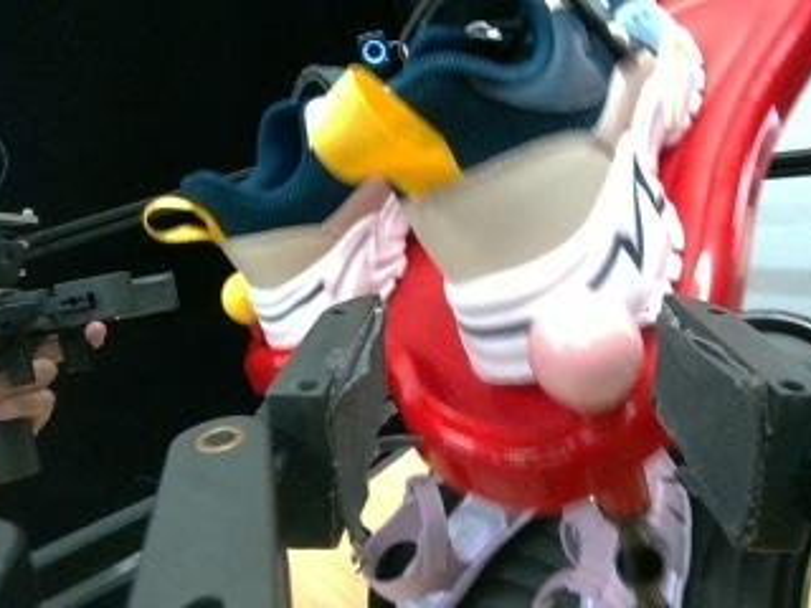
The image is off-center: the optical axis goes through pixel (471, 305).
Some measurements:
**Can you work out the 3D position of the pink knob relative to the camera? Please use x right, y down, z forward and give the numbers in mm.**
(30, 15, 139)

